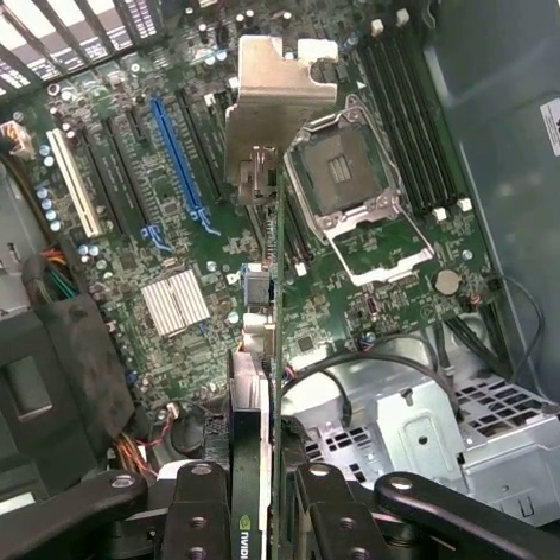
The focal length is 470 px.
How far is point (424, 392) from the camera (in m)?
0.301
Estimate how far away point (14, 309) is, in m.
0.286
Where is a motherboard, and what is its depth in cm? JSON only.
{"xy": [126, 166], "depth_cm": 36.2}
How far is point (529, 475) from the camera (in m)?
0.304
